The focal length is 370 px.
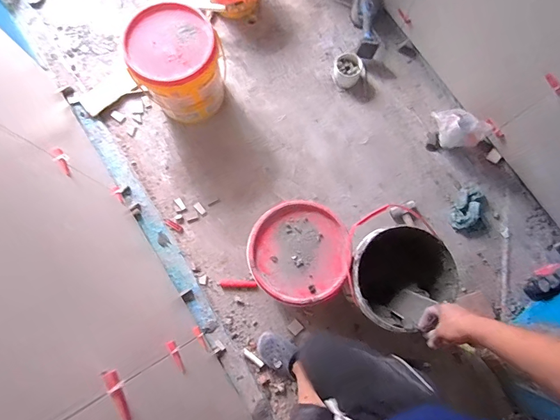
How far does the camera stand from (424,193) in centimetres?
148.3

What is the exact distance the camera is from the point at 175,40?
1.263m

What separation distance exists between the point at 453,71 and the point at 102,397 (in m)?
1.589

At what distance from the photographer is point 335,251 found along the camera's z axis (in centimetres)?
111.4

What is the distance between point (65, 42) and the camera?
1640 mm

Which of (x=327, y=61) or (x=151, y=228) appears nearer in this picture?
(x=151, y=228)

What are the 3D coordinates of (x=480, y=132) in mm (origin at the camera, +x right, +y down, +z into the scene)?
(763, -295, 1374)

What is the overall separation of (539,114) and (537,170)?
0.235 metres

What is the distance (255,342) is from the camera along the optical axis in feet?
4.391

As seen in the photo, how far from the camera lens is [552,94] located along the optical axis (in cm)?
118.0

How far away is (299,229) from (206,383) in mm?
512

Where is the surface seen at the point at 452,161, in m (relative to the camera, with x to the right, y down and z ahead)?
(0.732, -0.204, 1.535)

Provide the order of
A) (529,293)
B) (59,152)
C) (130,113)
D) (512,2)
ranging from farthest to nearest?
1. (130,113)
2. (529,293)
3. (512,2)
4. (59,152)

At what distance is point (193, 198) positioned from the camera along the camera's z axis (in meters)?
1.481

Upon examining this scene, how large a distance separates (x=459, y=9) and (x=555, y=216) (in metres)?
0.869

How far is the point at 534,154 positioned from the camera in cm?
136.2

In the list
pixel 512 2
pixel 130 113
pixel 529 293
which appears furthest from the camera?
pixel 130 113

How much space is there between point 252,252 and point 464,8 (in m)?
1.130

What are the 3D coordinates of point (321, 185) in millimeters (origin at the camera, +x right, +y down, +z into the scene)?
(170, -98, 1489)

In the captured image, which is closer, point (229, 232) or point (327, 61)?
point (229, 232)

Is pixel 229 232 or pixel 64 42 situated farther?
pixel 64 42

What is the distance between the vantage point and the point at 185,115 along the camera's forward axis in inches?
59.31

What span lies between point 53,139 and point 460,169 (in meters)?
1.548
